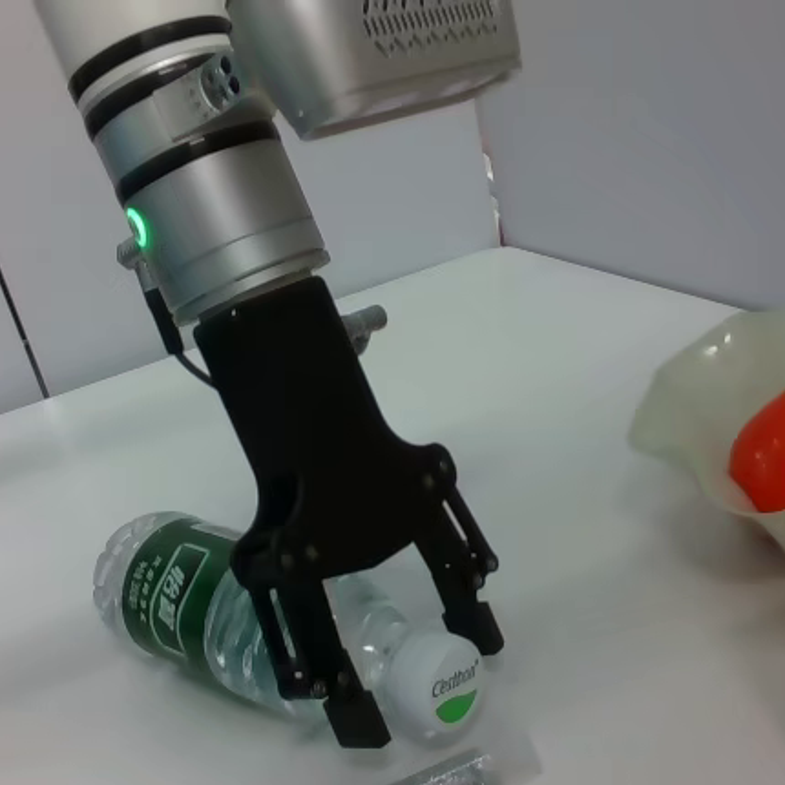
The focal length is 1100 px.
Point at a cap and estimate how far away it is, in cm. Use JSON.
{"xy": [435, 676], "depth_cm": 35.8}
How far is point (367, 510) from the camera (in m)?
0.333
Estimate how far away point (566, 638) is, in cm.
42.5
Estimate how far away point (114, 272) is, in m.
0.857
